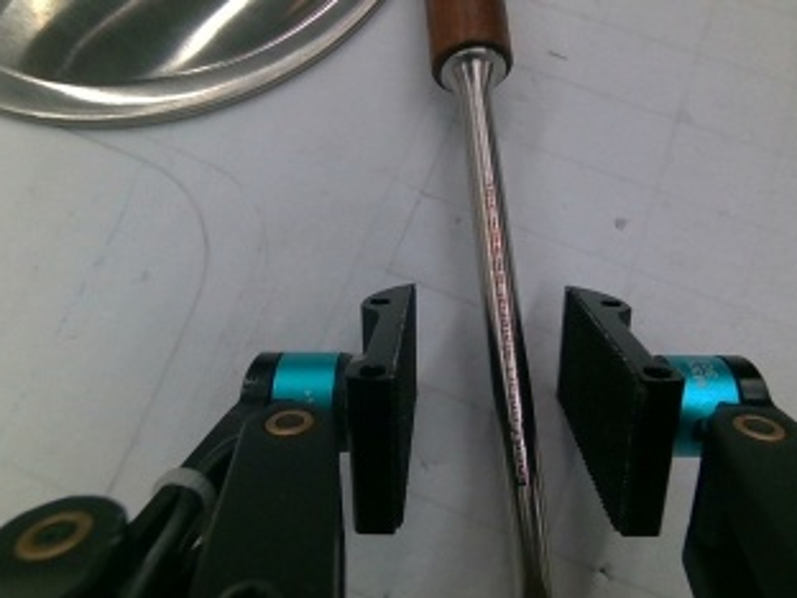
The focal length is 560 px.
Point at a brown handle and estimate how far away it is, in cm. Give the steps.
Pixel: (478, 31)
Endpoints: (429, 42), (506, 34)
Span in the image = sqrt((506 - 429)^2 + (42 - 34)^2) = 77 px
Actual span ≈ 1.5 cm
Distance from the camera = focal length * actual span / span in the image = 560 * 1.5 / 77 = 10.9 cm
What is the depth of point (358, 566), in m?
0.100
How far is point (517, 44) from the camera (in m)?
0.131
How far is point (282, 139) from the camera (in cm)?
12.4
